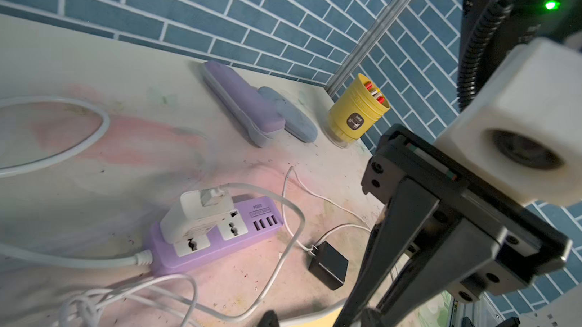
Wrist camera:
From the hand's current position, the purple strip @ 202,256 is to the left.
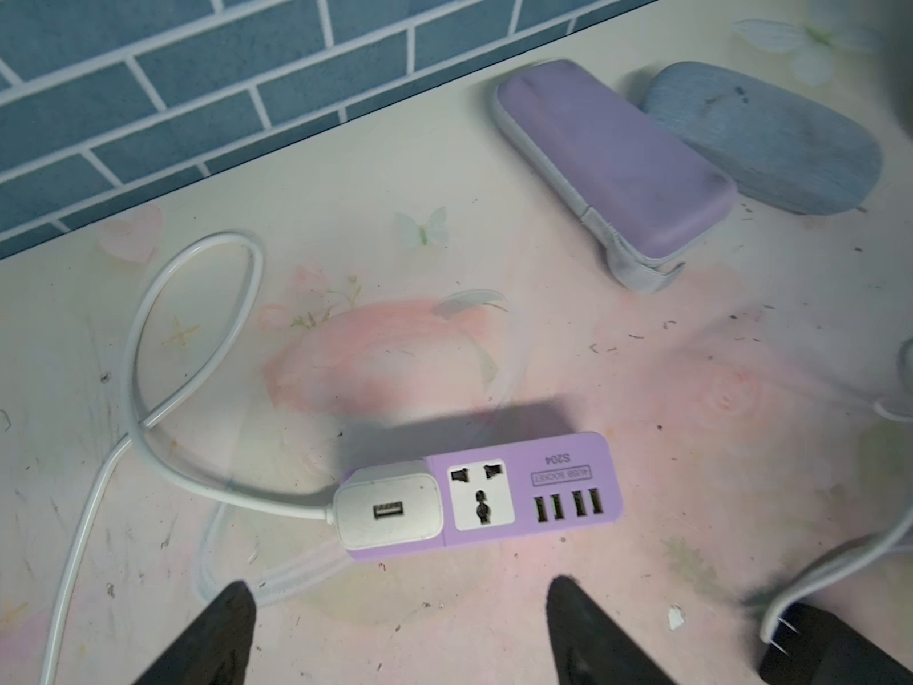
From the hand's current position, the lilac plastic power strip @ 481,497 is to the right.
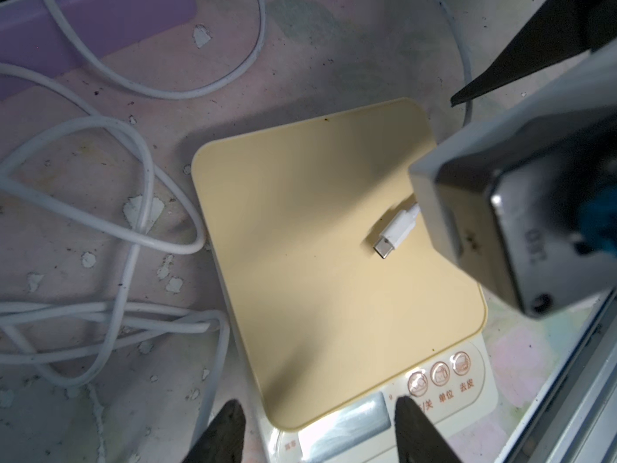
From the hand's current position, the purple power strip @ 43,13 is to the left.
